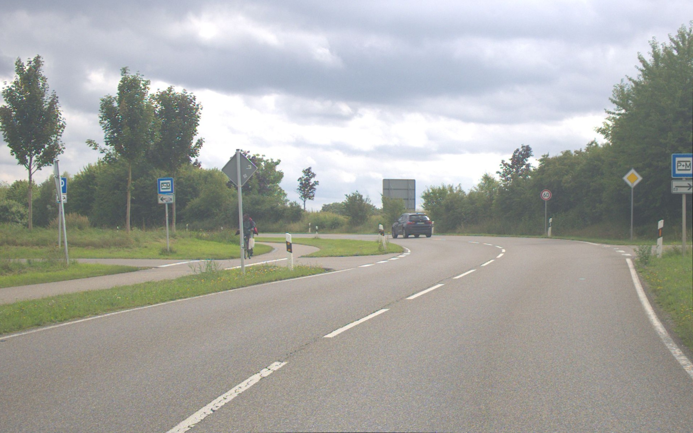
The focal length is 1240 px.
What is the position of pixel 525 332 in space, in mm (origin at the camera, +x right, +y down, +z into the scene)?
(2081, 1375, 14186)

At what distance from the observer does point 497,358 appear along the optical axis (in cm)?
1194

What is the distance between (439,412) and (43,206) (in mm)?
45334

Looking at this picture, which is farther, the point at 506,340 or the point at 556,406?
the point at 506,340

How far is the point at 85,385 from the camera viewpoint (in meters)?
10.0

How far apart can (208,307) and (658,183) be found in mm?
43652

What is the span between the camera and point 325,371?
35.9 ft

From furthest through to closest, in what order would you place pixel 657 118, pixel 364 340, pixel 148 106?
pixel 657 118
pixel 148 106
pixel 364 340

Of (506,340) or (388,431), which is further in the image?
(506,340)

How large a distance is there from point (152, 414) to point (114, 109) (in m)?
41.7

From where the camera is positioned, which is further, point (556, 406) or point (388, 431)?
point (556, 406)

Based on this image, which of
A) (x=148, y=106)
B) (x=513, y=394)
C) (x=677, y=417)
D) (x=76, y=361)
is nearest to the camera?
(x=677, y=417)

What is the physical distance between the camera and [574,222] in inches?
2847

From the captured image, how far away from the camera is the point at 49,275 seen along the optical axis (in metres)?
31.0

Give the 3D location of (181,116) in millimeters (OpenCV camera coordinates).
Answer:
(-7445, -4359, 56621)

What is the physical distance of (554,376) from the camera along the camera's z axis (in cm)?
1075

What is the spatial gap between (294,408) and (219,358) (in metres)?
2.96

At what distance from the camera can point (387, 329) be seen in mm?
14531

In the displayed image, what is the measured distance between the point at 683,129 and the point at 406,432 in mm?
49390

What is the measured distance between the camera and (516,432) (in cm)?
814

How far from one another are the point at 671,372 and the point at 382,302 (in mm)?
8198

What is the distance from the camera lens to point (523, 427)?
329 inches

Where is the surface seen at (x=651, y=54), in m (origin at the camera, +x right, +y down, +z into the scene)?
(14.30, -7.29, 57.57)
